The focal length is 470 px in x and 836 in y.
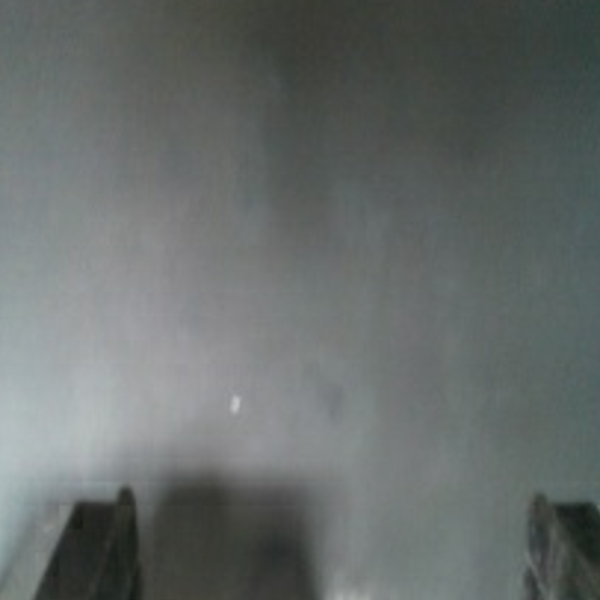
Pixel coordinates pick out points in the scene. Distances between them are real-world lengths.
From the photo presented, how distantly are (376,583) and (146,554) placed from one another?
0.070m

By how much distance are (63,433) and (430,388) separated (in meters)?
0.106

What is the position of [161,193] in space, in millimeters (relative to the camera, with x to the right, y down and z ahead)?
(-37, -16, 126)

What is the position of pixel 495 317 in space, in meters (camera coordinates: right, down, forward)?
(0.057, 0.003, 0.137)

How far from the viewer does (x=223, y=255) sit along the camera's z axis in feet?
0.424

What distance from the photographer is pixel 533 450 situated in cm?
14.4

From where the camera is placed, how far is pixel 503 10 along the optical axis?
126mm

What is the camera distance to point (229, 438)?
13.6cm

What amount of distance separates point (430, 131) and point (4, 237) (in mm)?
116

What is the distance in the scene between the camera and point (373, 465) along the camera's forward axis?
141 millimetres

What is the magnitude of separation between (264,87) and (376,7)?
0.105ft

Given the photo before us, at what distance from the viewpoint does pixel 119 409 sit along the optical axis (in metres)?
0.133

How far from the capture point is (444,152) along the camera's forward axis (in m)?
0.130

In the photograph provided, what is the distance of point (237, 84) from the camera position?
123 mm

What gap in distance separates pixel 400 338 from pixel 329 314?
0.070 feet

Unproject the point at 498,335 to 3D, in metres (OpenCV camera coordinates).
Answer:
(0.058, 0.006, 0.138)

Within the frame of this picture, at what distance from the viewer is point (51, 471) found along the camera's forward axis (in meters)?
0.134
